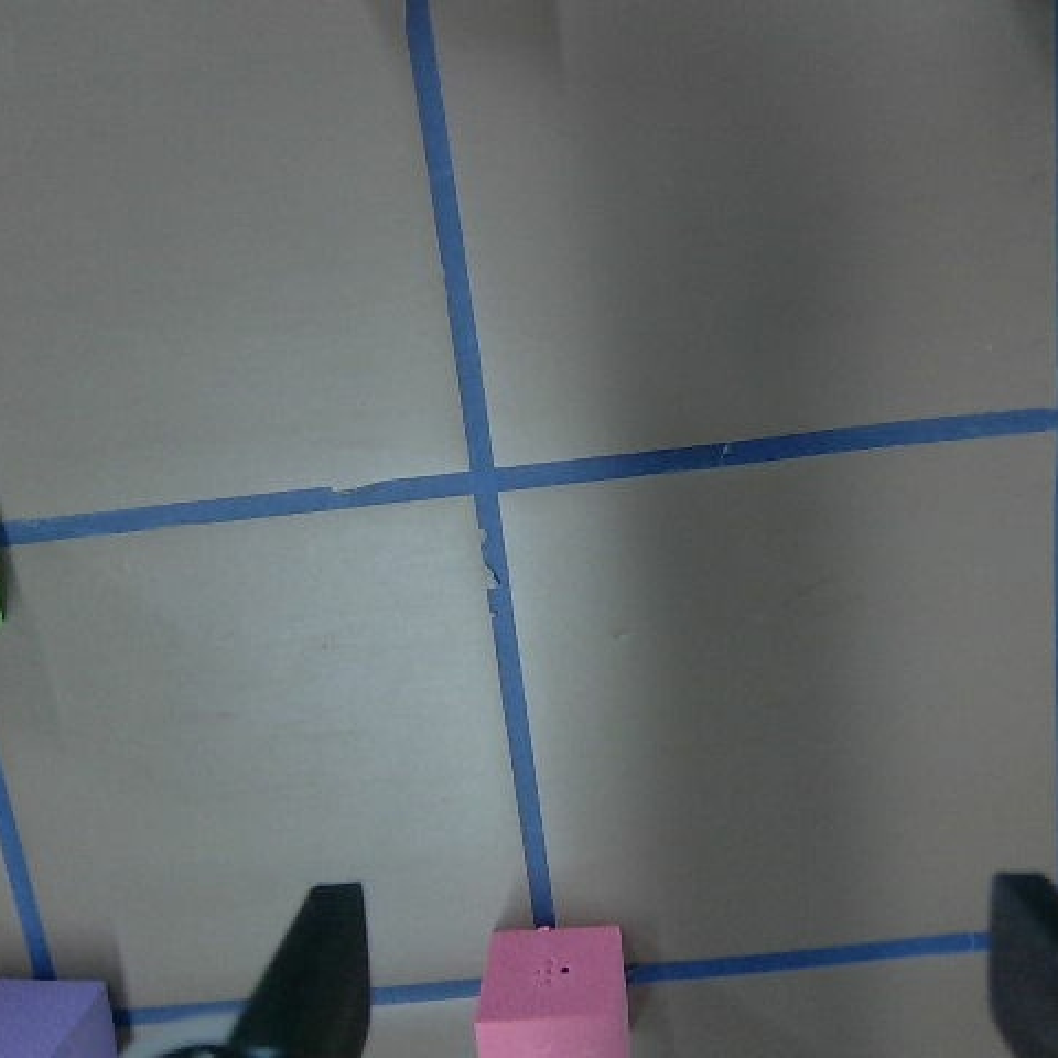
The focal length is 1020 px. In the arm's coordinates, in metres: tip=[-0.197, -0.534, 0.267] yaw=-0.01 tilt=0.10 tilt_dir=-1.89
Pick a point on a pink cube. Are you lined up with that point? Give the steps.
Pink cube: at (554, 981)
Going straight down, the gripper lands at: (641, 539)
Gap right in the picture ≈ -0.038 m
Gap up in the picture ≈ -0.192 m
Picture right, in the arm's axes = (cos(yaw), sin(yaw)) = (cos(-0.01), sin(-0.01)) = (1.000, -0.010)
Picture up, in the arm's axes = (-sin(yaw), cos(yaw)) = (0.010, 1.000)
Move = gap right × picture right + gap up × picture up = -0.038 × (1.000, -0.010) + (-0.192) × (0.010, 1.000) = (-0.040, -0.192) m
Goal = tip + move = (-0.197, -0.534) + (-0.040, -0.192) = (-0.237, -0.726) m
Length of the move = √((-0.040)² + (-0.192)²) = 0.196 m
Lined up (within 0.02 m)? 0.196 ≥ 0.02, so no
